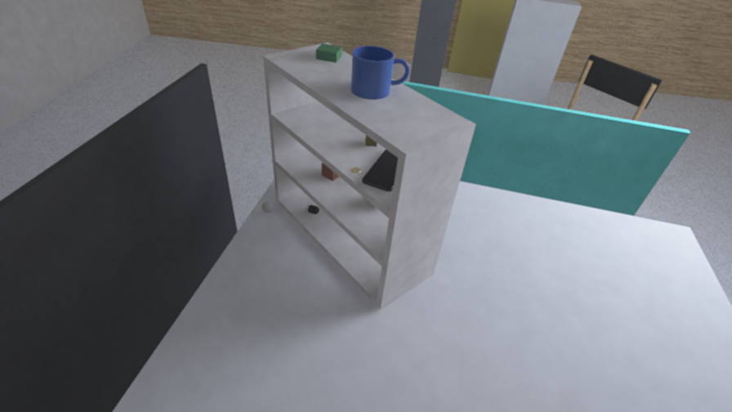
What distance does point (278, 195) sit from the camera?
1224 millimetres

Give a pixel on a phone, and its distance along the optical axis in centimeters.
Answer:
(382, 172), 87.7 centimeters

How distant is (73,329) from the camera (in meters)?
1.04

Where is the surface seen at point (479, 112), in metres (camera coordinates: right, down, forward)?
(0.434, -0.357, 1.562)

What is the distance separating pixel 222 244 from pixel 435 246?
3.593 ft

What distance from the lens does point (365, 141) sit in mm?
962

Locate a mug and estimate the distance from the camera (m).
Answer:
(374, 73), 0.798 m

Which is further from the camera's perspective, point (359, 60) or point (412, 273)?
point (412, 273)

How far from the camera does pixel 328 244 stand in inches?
43.76

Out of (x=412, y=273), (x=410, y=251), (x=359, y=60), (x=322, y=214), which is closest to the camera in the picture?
(x=359, y=60)

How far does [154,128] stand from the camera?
117.9 centimetres

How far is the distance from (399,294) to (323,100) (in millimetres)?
497

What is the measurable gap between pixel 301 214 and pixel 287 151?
186 mm

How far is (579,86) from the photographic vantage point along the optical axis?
257.4cm

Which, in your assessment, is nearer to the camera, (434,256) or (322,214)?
(434,256)

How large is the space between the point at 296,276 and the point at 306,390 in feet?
0.96

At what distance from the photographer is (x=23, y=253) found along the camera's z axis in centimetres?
86.0

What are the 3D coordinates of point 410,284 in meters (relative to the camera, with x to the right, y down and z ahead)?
(0.111, 0.196, 1.020)

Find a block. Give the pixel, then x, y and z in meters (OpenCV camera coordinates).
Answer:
(328, 52), at (-0.086, -0.355, 0.950)

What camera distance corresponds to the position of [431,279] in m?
1.07
